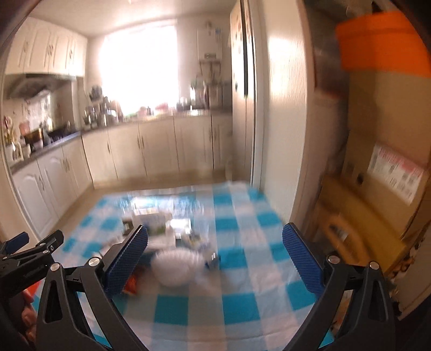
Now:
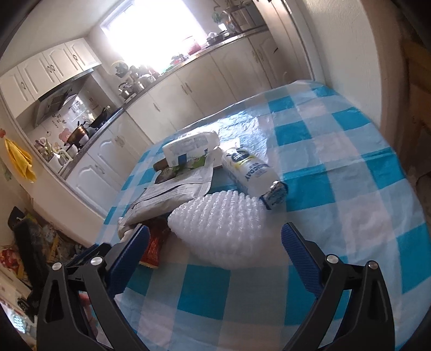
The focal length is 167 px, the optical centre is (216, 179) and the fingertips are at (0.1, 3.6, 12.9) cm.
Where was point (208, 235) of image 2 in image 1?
[174, 274]
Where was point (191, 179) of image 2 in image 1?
[160, 242]
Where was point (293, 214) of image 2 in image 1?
[223, 271]
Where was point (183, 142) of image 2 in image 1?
[150, 215]
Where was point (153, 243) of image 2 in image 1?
[131, 277]
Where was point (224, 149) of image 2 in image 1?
[181, 227]
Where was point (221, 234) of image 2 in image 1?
[182, 274]
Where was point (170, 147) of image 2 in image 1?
[139, 215]
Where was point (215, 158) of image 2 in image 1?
[176, 233]
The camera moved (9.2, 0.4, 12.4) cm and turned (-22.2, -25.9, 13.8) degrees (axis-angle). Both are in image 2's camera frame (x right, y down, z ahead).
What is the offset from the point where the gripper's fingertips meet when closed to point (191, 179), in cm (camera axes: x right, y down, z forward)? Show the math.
Match in image 1: (160, 242)
Lens distortion: small
Without the rotation = (160, 242) rotated by (22.2, 25.9, -13.8) degrees = (246, 175)
Parallax in x = 246 - 191 = 55 px
Pixels from centre = 246 - 216 = 30 px
Depth = (focal length * move right - pixels from centre * move ahead) / parallax = (167 * 9.2 - 30 * 12.4) / 55 = (1536.4 - 372) / 55 = 1164.4 / 55 = 21.2 cm
Right of the camera = (x - centre x) * depth / focal length = (191 - 216) * 21.2 / 167 = -3.2 cm
Down from the camera = (y - centre y) * depth / focal length = (179 - 179) * 21.2 / 167 = 0.0 cm
Offset = (right, down, depth) - fingertips = (-3.2, 0.0, 21.2) - (0.1, 3.6, 12.9) = (-3.3, -3.6, 8.3) cm
Between the fingers? no
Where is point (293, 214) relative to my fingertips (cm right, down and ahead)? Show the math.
Match in image 1: (223, 271)
Lens distortion: too large to triangulate
Depth: about 15.6 cm
Right of the camera: about 7.9 cm
Down from the camera: about 3.6 cm
Offset = (right, down, depth) - fingertips = (7.9, 3.6, 15.6) - (0.1, 3.6, 12.9) = (7.8, 0.0, 2.7) cm
Between the fingers? no
